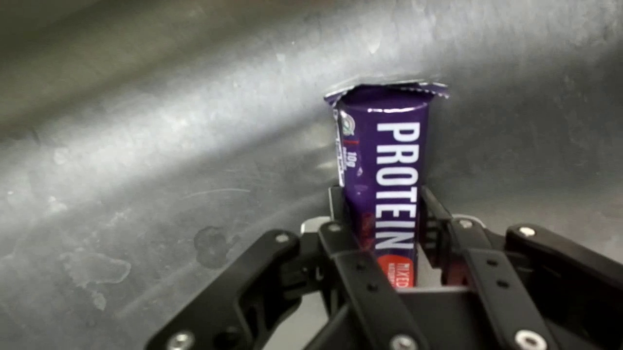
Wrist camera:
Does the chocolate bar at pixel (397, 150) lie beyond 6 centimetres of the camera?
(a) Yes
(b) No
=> (a) Yes
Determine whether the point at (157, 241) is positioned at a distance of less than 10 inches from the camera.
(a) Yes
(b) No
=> (a) Yes
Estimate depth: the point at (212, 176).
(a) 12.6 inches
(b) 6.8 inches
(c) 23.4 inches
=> (b) 6.8 inches
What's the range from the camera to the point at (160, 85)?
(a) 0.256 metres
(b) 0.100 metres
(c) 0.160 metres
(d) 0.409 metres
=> (c) 0.160 metres
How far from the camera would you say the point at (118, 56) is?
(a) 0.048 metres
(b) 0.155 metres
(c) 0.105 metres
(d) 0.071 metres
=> (b) 0.155 metres
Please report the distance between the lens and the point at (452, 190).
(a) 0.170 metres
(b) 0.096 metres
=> (a) 0.170 metres
